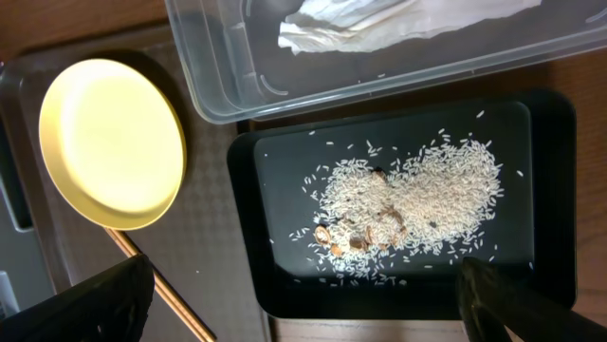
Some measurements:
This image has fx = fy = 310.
Length of the straight line joining the black tray at pixel <266, 276> and the white napkin at pixel <379, 24>?
A) 0.136 m
B) 0.265 m
=> B
Length of the straight line joining pixel <295, 77> and pixel <291, 197>?
A) 0.061 m
B) 0.031 m
C) 0.118 m
=> C
Length of the straight line joining pixel <426, 196> and pixel <559, 28>?
A) 0.795 m
B) 0.164 m
C) 0.277 m
D) 0.470 m
=> B
Length of the straight line joining pixel <514, 135> and pixel <77, 216>?
A) 0.346 m
B) 0.488 m
=> B
If I'm looking through this camera, how far away is the white napkin at pixel <379, 24>?
A) 0.244 m
B) 0.157 m
C) 0.101 m
D) 0.065 m
=> A
What's the camera depth reading for the black tray at pixel <266, 276>?
A) 0.189 m
B) 0.328 m
=> B
